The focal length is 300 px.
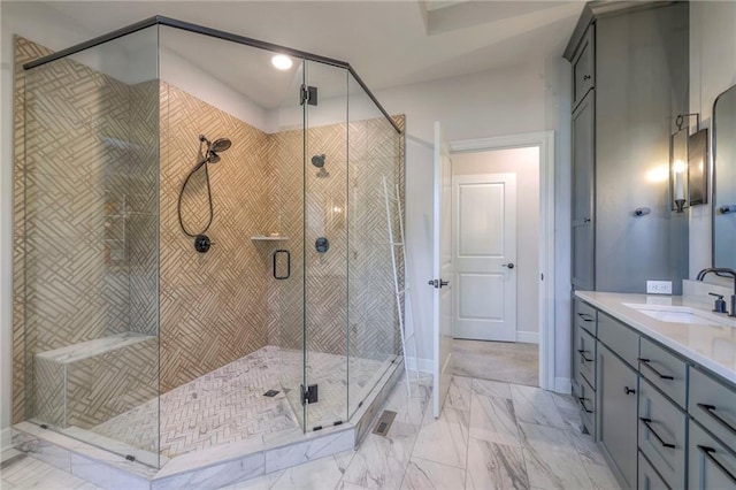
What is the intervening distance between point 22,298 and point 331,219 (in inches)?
75.8

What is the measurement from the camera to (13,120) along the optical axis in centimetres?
175

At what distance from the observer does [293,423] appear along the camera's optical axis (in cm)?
185

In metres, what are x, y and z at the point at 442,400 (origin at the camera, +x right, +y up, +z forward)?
(0.55, -1.16, 2.24)

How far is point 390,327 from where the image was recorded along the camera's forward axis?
2883 mm

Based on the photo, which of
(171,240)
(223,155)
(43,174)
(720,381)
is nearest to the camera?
(720,381)

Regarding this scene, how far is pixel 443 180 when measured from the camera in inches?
89.0

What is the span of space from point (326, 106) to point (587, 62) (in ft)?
5.92

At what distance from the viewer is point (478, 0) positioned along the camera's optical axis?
2082mm

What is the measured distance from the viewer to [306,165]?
6.93 ft

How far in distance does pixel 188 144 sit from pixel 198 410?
207 cm

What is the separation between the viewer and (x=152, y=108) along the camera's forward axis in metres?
2.04

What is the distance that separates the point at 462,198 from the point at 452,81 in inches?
59.0

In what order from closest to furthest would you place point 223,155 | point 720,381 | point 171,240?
point 720,381 < point 171,240 < point 223,155

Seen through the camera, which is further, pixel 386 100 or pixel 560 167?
pixel 386 100

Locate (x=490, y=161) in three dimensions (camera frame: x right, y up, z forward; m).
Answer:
(1.54, 1.05, 3.78)

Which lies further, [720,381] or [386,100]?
[386,100]

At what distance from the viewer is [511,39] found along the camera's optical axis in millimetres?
2232

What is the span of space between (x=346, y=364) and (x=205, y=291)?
1446 mm

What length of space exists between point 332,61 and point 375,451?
2435mm

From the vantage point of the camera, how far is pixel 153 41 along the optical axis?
5.79ft

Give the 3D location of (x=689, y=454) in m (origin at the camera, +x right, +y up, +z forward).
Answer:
(1.00, -0.65, 0.93)

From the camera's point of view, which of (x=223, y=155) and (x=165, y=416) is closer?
(x=165, y=416)
